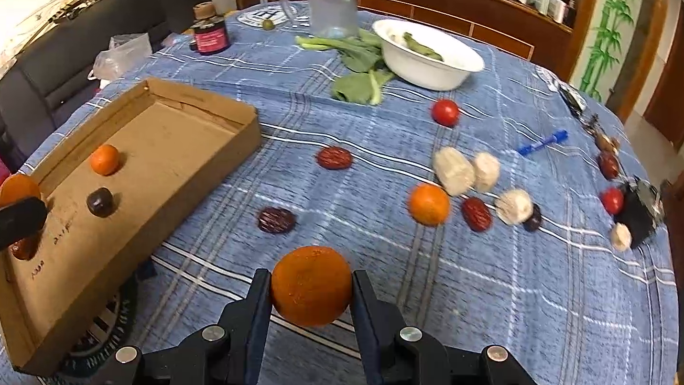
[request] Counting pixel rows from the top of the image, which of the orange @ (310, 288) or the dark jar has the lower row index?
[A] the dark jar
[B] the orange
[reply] [A]
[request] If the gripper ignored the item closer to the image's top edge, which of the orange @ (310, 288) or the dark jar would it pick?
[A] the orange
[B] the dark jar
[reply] [A]
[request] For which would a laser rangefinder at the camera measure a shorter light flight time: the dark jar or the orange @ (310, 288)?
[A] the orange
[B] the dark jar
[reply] [A]
